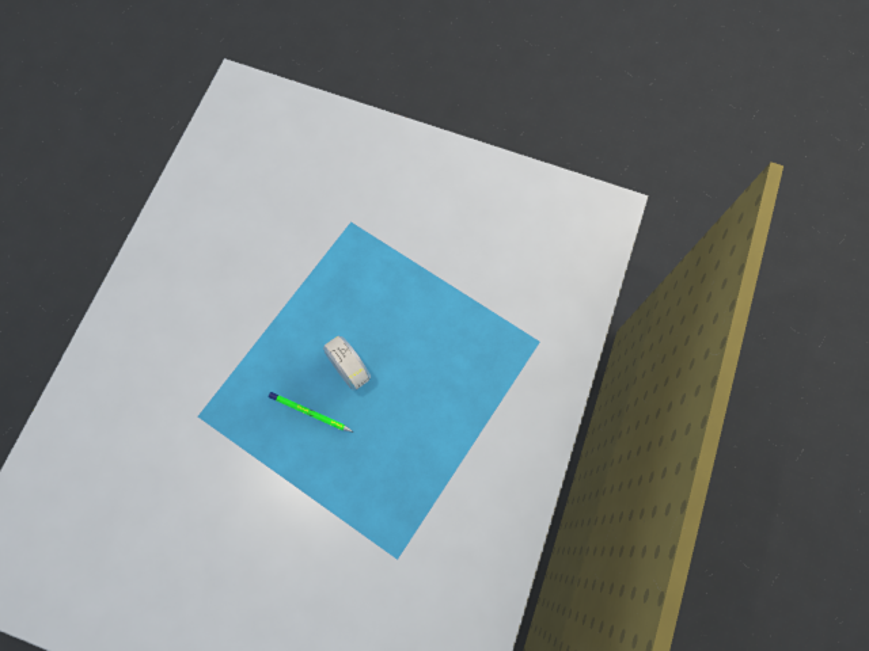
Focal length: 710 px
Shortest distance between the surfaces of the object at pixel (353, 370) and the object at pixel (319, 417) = 56 millimetres
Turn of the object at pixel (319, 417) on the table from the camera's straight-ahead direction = 70°
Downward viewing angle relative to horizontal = 72°
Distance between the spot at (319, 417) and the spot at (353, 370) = 105 millimetres
